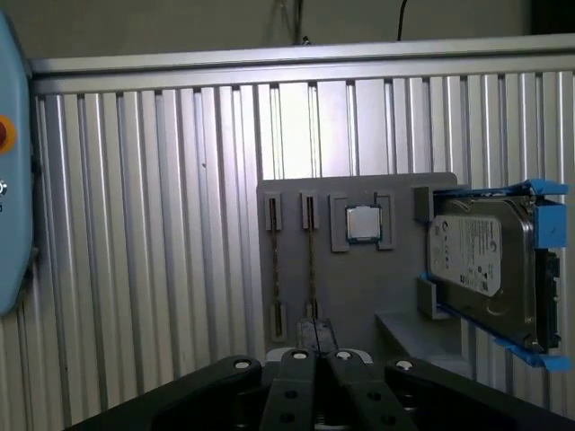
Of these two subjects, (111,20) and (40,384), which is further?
(111,20)

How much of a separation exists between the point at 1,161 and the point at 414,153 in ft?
1.311

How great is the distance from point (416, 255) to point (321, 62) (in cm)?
22.2

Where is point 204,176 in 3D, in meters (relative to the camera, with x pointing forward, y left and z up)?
(0.368, 0.087, 0.045)

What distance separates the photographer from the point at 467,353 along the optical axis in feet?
1.244

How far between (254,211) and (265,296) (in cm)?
8.8

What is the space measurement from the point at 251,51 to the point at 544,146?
0.323 m

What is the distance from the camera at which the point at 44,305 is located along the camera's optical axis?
0.368m

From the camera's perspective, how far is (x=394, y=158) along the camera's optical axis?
368mm

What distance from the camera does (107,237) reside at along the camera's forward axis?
1.203 feet

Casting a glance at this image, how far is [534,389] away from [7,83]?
0.611m

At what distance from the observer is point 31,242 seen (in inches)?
13.29

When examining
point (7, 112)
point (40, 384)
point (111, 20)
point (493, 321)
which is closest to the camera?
point (493, 321)

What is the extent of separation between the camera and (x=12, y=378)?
37.1 cm

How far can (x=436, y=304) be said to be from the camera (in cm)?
33.4

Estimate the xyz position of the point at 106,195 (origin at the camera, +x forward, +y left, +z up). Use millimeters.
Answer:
(364, 188, 25)

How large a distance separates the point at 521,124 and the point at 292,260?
281 millimetres

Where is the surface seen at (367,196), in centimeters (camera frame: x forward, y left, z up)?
(35.9, -8.0, 2.4)

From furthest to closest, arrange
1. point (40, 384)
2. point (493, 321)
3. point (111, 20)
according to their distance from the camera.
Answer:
point (111, 20) → point (40, 384) → point (493, 321)

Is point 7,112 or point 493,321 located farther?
point 7,112

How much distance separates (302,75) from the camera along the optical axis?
1.190 ft

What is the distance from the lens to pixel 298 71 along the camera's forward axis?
1.189 feet

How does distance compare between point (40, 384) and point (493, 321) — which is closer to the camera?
point (493, 321)
